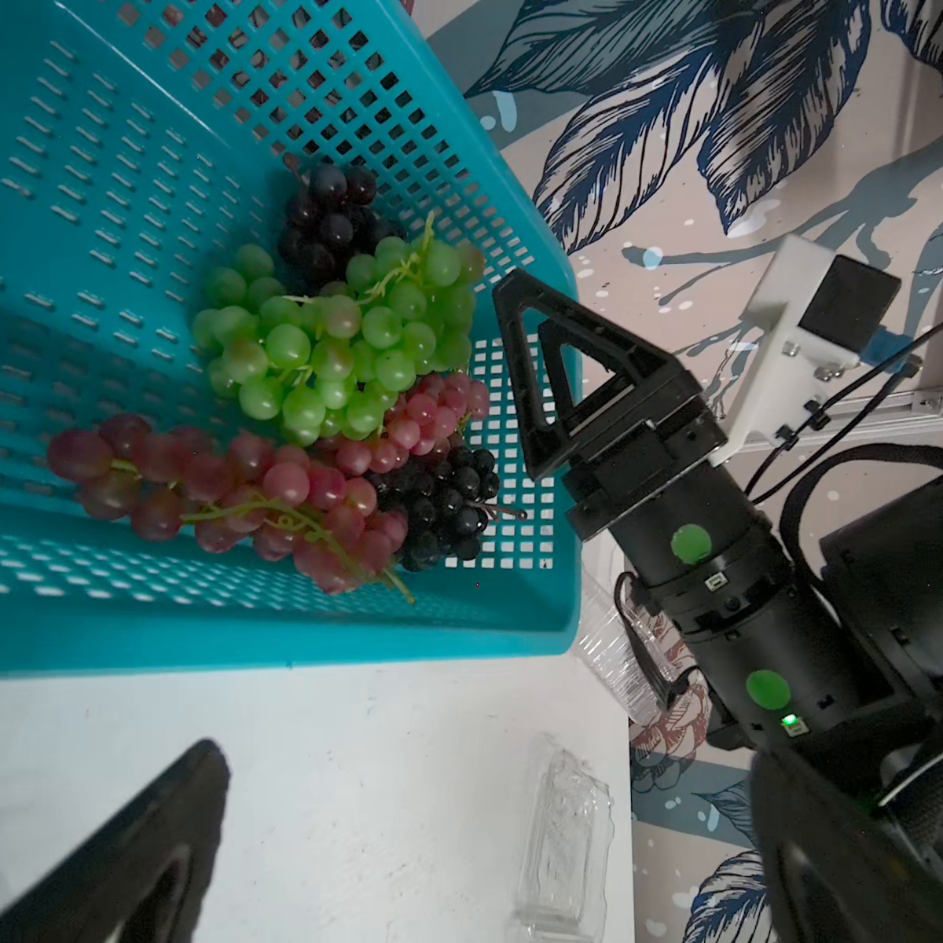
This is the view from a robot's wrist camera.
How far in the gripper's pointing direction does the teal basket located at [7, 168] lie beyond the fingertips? About 157 millimeters.
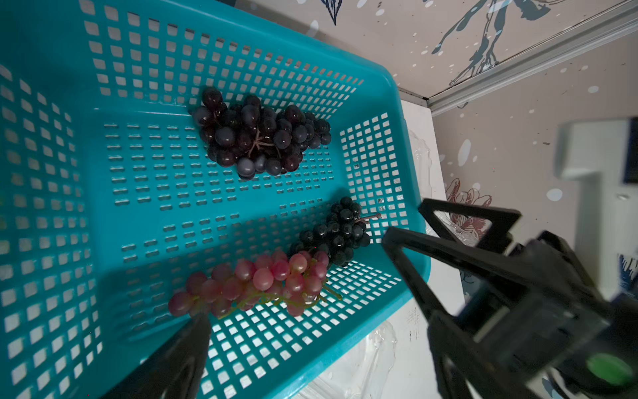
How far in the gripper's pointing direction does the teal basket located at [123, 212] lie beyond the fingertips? About 101 millimeters.
